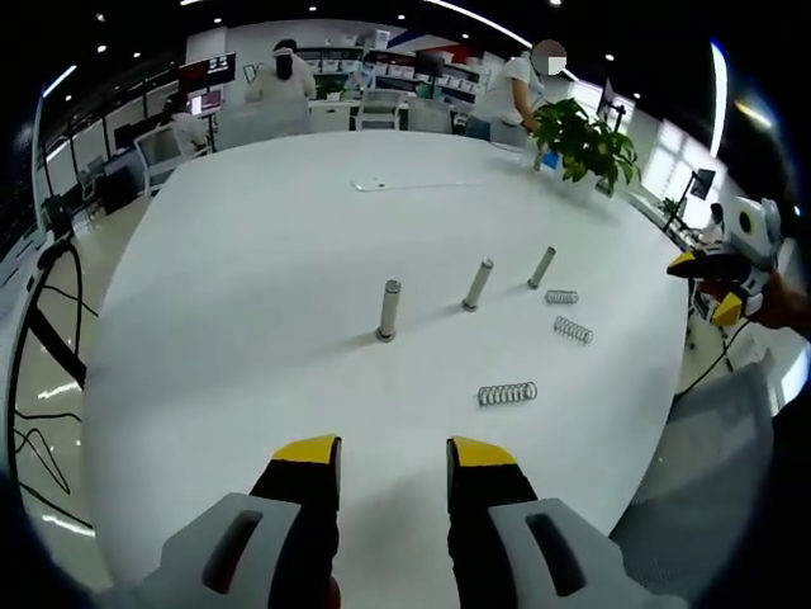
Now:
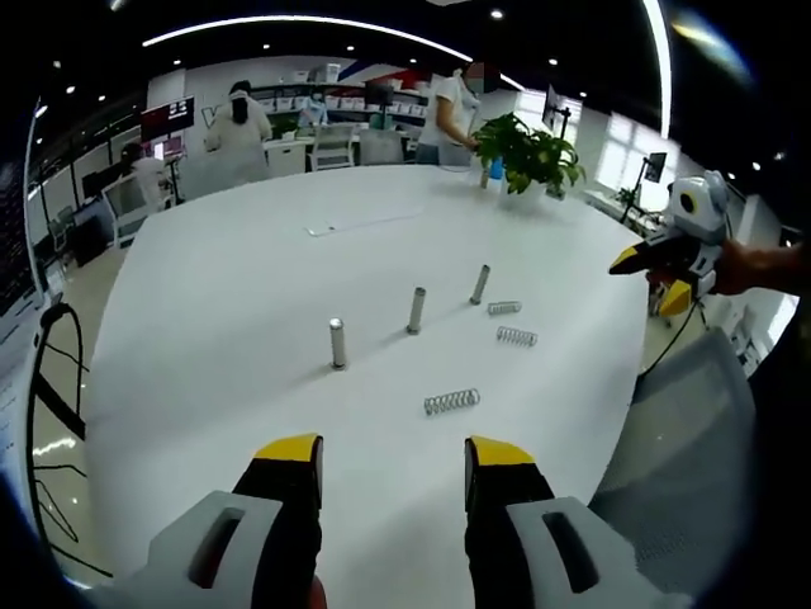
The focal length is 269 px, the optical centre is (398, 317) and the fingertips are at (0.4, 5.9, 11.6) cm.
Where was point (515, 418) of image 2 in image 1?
[567, 420]
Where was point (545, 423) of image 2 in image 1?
[594, 428]
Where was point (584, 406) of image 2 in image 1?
[629, 414]
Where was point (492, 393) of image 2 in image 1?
[547, 390]
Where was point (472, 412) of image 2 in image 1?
[527, 408]
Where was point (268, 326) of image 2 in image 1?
[304, 283]
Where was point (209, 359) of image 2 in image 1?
[233, 315]
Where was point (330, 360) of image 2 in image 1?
[374, 329]
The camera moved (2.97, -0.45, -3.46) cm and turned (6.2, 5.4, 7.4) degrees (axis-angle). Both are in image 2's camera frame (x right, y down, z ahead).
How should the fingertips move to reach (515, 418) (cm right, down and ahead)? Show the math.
Match in image 1: (567, 420)
Lens distortion: too large to triangulate
Estimated depth ≈ 23.3 cm
Right of the camera ≈ 11.4 cm
Down from the camera ≈ 9.9 cm
From the fingertips = (right, down, depth) - fingertips = (11.4, 9.9, 23.3) - (0.4, 5.9, 11.6) = (11.0, 4.0, 11.7) cm
Would the fingertips close on that exact spot? no
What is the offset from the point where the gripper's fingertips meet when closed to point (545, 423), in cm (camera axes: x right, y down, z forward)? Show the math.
Match in image 1: (594, 428)
Lens distortion: too large to triangulate
Estimated depth ≈ 22.9 cm
Right of the camera ≈ 14.9 cm
Down from the camera ≈ 10.8 cm
From the fingertips = (right, down, depth) - fingertips = (14.9, 10.8, 22.9) - (0.4, 5.9, 11.6) = (14.5, 4.9, 11.3) cm
Would the fingertips close on that exact spot? no
